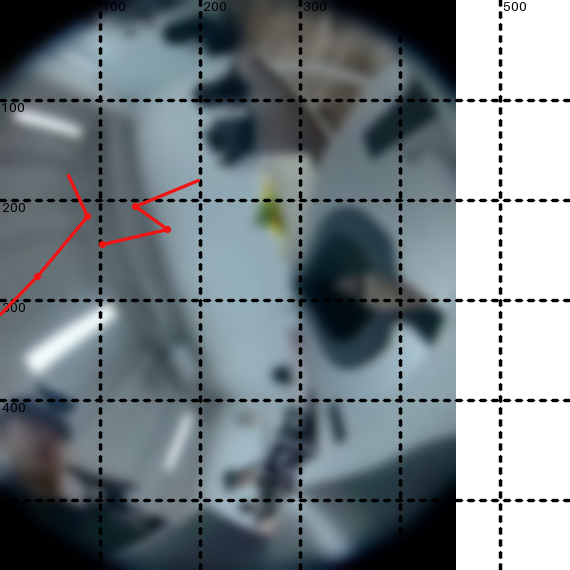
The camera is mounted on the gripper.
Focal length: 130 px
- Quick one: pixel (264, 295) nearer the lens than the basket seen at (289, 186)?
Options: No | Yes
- No
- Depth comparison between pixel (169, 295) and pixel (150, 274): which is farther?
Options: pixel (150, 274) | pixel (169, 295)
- pixel (169, 295)
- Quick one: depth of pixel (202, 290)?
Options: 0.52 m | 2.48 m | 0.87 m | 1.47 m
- 2.48 m
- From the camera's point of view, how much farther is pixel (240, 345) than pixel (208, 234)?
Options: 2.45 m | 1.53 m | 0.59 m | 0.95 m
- 0.59 m
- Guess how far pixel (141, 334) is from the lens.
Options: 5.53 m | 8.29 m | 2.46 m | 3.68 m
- 2.46 m
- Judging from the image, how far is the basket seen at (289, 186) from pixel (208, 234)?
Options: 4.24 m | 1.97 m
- 1.97 m
